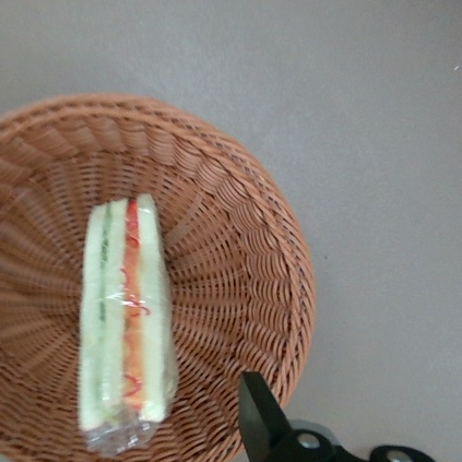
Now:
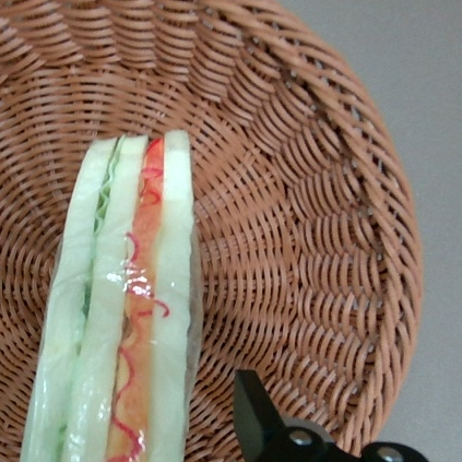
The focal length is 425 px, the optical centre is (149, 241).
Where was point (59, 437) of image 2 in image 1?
[97, 386]
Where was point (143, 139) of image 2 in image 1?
[124, 201]
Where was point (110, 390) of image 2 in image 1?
[120, 359]
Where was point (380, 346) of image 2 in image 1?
[292, 312]
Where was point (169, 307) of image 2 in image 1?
[149, 310]
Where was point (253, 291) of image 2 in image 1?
[217, 285]
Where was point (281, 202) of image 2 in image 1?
[225, 223]
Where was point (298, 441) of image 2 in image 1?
on the gripper
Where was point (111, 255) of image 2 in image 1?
[113, 283]
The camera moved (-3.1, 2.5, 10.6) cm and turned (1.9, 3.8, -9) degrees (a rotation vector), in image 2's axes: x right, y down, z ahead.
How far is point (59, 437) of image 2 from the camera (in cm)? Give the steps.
Same point in image 1: (97, 386)
Lens distortion: small
With the camera's turn undone = (97, 386) rotated by (-1.9, -3.8, 9) degrees = (44, 391)
Disparity in y = 391 - 437 = -46 px
Pixels from centre = 391 - 241 = 150 px
Depth = (focal length * move down - pixels from centre * move ahead) / disparity = (425 * 2.5 - 150 * 10.6) / (-46) = (1062.5 - 1590) / (-46) = -527.5 / (-46) = 11.5 cm
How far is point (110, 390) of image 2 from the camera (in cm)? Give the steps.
Same point in image 1: (120, 359)
Lens distortion: small
With the camera's turn undone = (120, 359) rotated by (-1.9, -3.8, 9) degrees = (72, 367)
Disparity in x = 72 - 110 = -38 px
Pixels from centre = 72 - 149 = -77 px
Depth = (focal length * move right - pixels from centre * move ahead) / disparity = (425 * (-3.1) - (-77) * 10.6) / (-38) = (-1317.5 - (-816.2)) / (-38) = -501.3 / (-38) = 13.2 cm
